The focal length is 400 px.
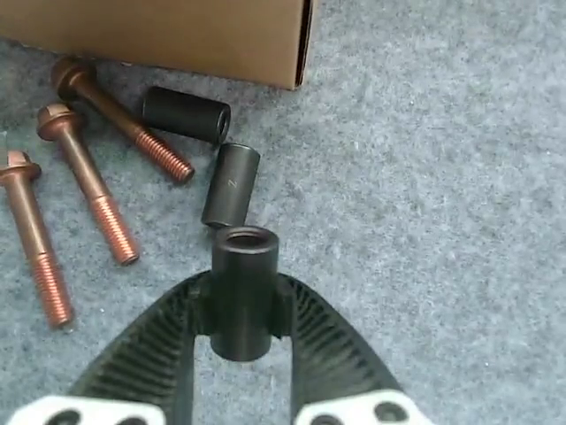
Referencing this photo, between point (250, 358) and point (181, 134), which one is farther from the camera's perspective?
point (181, 134)

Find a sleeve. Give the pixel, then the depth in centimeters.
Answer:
(243, 257), 10.5 centimeters

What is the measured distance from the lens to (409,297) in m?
0.17

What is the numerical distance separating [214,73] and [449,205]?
121mm

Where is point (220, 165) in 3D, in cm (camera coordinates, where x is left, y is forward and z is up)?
(2.9, 16.6, 2.0)

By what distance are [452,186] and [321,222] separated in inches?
2.40

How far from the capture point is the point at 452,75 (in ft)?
0.62

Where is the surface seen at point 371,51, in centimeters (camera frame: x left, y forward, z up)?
(-3.9, 19.2, 7.7)

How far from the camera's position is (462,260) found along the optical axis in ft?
0.56

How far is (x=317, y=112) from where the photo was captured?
7.30 inches

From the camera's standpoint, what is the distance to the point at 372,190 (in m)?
0.18

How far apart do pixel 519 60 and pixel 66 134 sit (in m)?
0.21

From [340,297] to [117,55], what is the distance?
0.14 m

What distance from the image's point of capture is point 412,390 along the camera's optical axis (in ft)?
0.53

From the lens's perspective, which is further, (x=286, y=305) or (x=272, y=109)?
(x=272, y=109)

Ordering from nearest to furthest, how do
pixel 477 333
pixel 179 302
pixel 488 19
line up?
pixel 179 302
pixel 477 333
pixel 488 19

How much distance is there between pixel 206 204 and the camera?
0.17 meters

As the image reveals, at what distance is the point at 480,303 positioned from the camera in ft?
0.55
